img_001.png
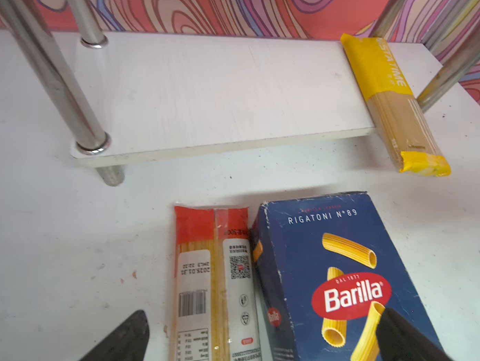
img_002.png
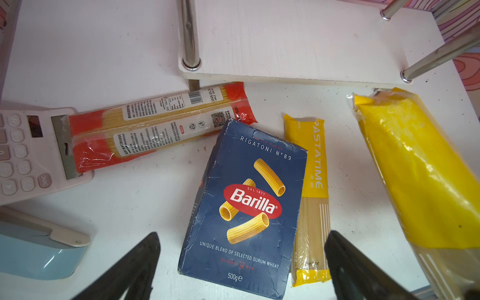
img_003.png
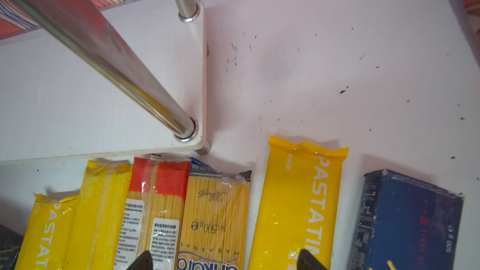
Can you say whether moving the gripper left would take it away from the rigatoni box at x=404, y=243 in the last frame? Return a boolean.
true
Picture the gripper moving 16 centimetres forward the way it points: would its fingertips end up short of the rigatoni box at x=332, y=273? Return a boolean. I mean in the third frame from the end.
false
